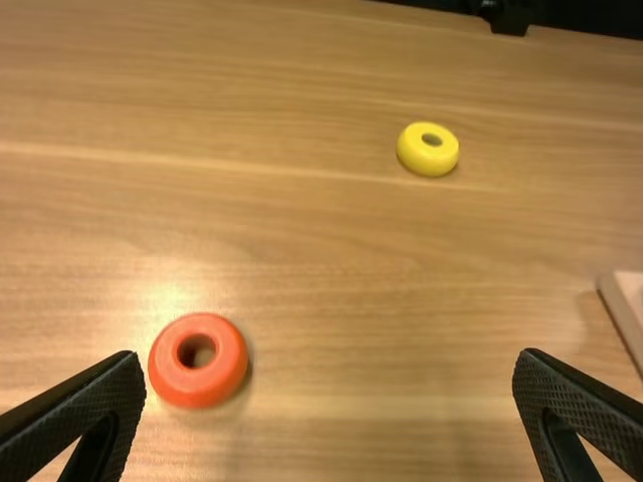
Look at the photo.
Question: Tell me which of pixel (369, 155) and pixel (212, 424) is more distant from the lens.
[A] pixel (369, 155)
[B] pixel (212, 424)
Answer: A

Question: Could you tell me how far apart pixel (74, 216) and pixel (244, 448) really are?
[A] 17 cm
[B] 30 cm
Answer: A

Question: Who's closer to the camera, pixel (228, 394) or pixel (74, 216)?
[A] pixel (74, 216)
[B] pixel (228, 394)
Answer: B

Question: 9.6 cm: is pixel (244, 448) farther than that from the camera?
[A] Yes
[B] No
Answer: A

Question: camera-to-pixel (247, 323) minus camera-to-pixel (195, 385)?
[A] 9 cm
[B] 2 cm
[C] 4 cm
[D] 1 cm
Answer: C

